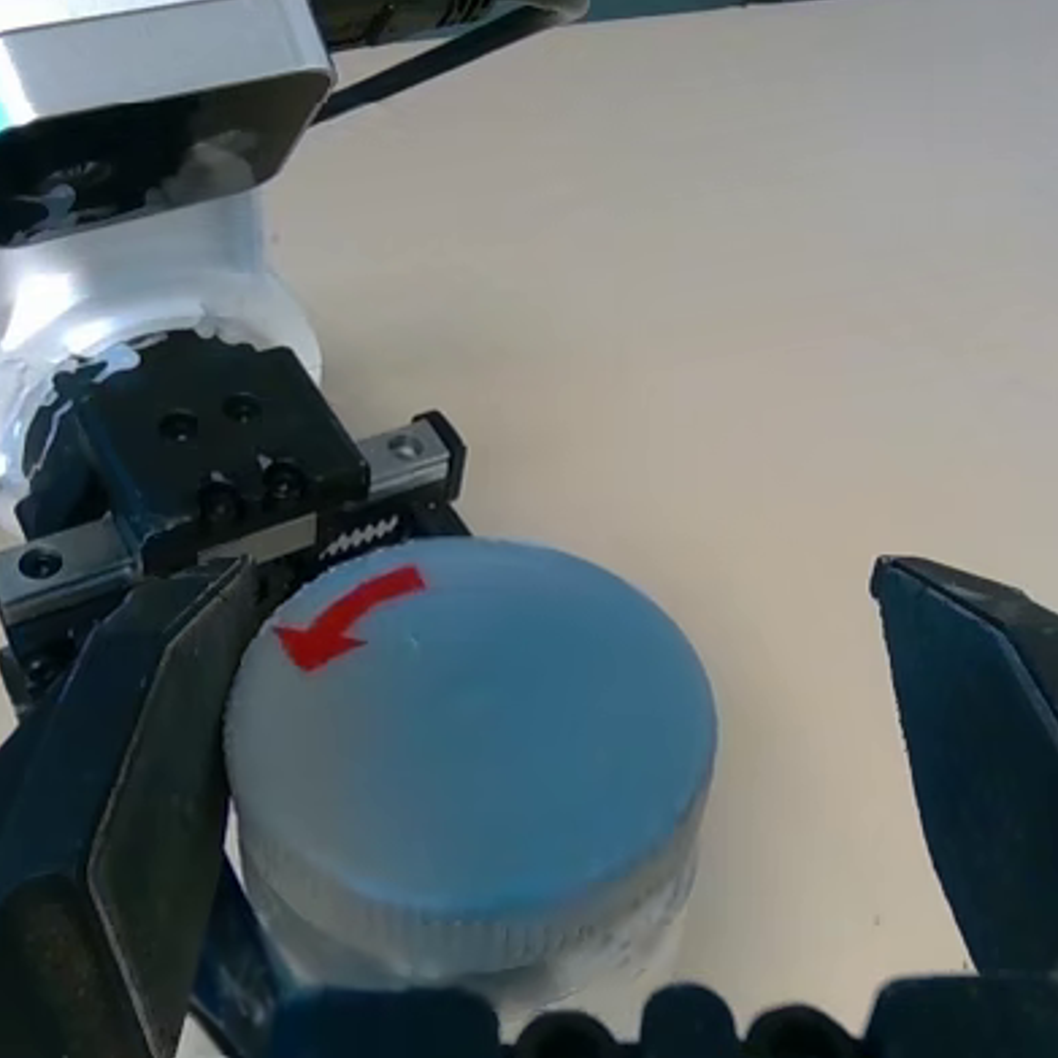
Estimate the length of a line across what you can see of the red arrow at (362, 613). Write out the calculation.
Actual size ≈ 1.6 cm
Endpoints: (287, 653), (424, 582)
Apparent size = √((424 - 287)² + (653 - 582)²) = 154 px
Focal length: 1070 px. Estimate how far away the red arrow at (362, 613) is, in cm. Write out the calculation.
Distance from the camera = focal length × actual size / apparent size = 1070 × 1.6 / 154 = 11.1 cm
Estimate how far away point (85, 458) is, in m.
0.15
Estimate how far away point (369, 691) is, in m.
0.10
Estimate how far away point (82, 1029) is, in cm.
7.5
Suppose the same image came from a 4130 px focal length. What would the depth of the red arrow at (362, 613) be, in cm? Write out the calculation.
Distance from the camera = focal length × actual size / apparent size = 4130 × 1.6 / 154 = 42.9 cm
